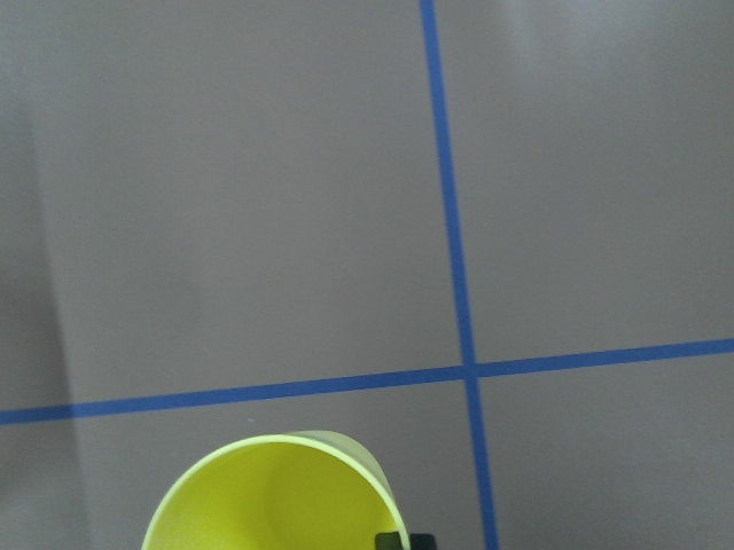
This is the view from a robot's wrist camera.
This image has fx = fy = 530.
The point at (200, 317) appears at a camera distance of 37.9 cm.
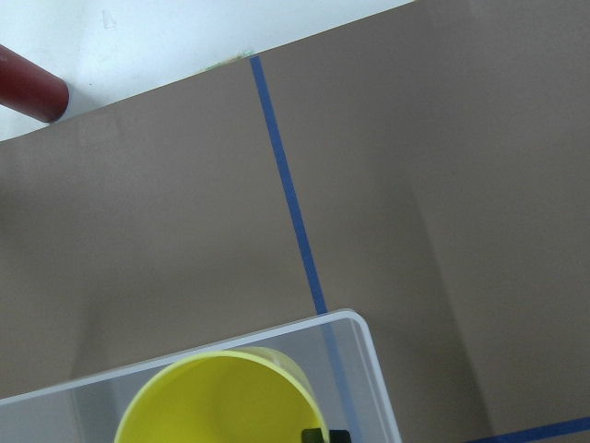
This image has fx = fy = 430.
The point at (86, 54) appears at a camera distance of 55.2 cm.
